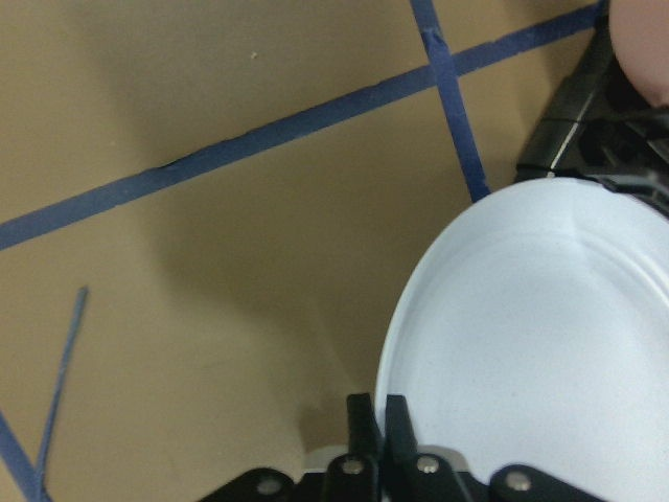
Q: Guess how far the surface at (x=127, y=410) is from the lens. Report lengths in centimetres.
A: 22.8
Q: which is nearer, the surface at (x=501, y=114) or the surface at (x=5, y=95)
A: surface at (x=5, y=95)
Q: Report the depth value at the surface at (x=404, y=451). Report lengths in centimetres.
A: 12.2
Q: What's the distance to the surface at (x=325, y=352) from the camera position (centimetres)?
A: 23.7
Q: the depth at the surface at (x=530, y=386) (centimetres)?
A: 20.4
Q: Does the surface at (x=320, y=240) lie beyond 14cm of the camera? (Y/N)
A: Y.
